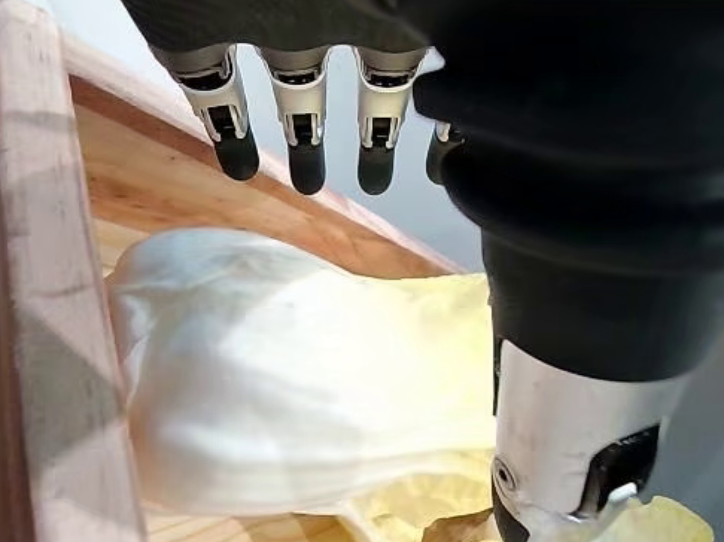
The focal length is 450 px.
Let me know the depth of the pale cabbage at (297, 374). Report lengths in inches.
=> 4.7 in.
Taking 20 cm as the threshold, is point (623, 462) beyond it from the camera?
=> Nope.
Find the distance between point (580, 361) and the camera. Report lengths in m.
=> 0.071 m.
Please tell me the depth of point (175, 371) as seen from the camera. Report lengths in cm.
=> 10.1 cm.
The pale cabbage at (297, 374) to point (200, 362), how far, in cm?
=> 2.7 cm.
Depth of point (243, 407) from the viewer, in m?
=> 0.108 m.
